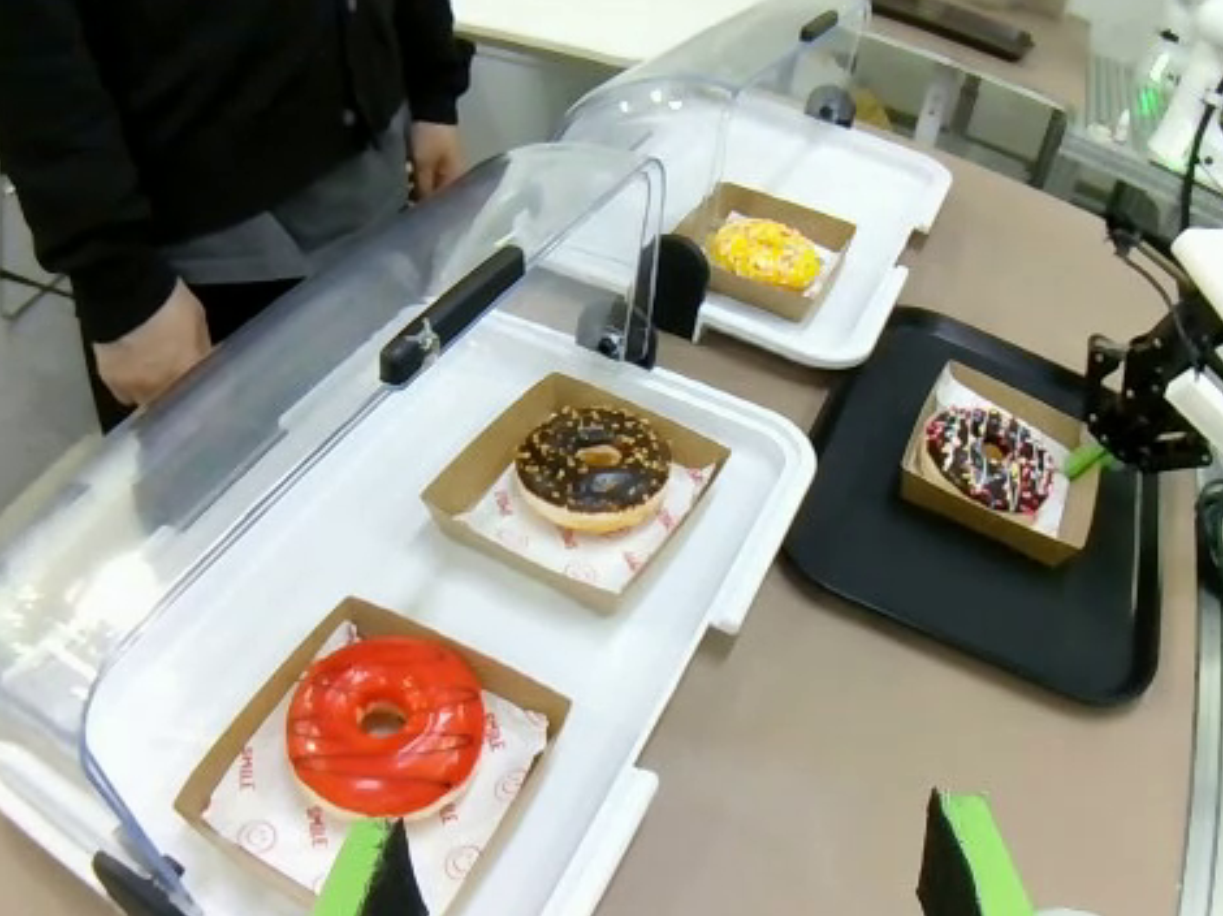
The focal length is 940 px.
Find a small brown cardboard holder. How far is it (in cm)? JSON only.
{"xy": [927, 487], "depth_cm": 58.8}
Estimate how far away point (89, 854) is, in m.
0.364
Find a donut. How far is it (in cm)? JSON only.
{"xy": [389, 709], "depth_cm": 42.7}
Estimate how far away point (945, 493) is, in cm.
58.3
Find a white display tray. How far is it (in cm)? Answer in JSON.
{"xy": [349, 532], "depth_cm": 53.2}
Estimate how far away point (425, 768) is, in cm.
40.7
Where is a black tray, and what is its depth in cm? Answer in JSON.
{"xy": [1070, 628], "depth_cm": 55.0}
